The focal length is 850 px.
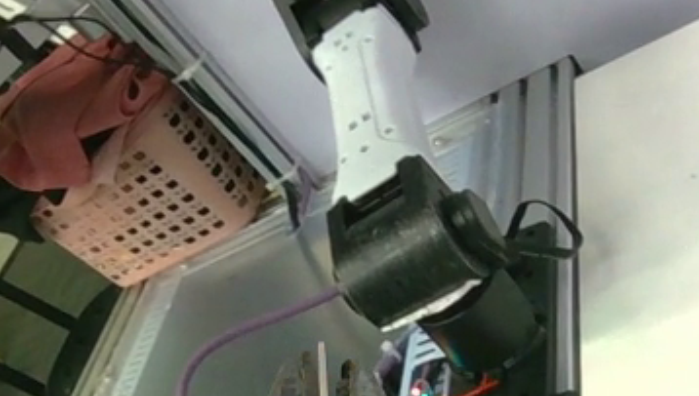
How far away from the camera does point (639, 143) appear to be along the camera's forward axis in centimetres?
60.3

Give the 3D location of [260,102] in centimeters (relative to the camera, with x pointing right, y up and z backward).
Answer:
(-8.7, 9.1, -83.6)

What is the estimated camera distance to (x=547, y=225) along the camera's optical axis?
0.586 metres

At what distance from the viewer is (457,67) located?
0.780 meters

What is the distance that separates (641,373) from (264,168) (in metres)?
0.479

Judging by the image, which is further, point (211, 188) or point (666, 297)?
point (211, 188)

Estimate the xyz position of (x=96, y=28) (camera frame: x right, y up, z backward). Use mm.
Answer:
(-231, 153, -784)

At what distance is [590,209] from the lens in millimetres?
584

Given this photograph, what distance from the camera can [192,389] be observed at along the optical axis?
0.752 meters

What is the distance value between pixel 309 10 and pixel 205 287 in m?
0.353

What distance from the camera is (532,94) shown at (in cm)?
74.4

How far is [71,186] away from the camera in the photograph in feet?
2.698

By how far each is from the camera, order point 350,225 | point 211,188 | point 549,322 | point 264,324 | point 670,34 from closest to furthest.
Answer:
point 350,225, point 549,322, point 670,34, point 264,324, point 211,188

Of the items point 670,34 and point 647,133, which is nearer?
point 647,133

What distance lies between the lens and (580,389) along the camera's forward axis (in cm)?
48.1

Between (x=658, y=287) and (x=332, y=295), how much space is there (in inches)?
10.66

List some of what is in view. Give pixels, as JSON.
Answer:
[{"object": "key", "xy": [319, 379]}]

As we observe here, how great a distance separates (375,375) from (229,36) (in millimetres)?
367
